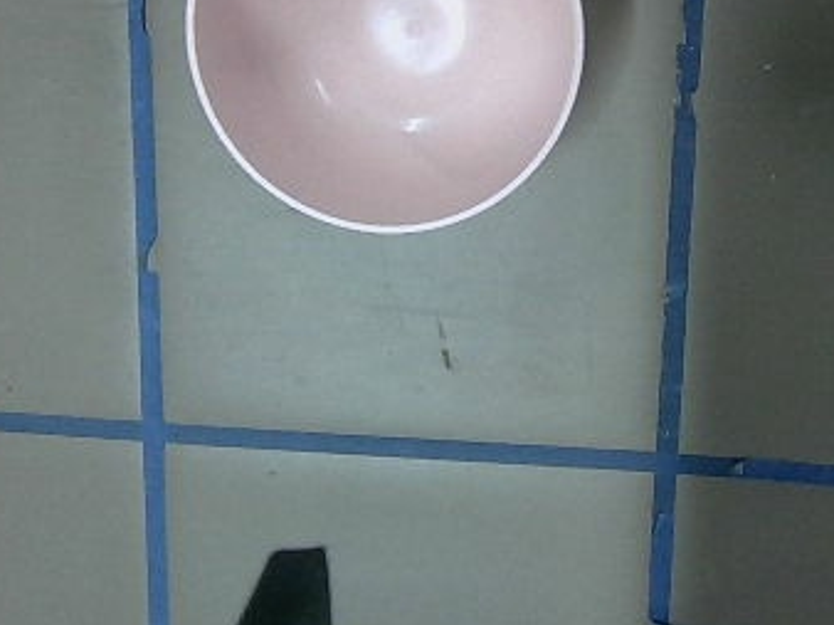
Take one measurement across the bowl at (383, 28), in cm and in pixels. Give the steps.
Actual size ≈ 14.9 cm
Opposite edges: (186, 32), (583, 32)
Size in the image = 583 − 186 = 397 px
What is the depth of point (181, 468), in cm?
53.8
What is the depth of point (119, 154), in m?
0.51
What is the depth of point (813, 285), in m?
0.50
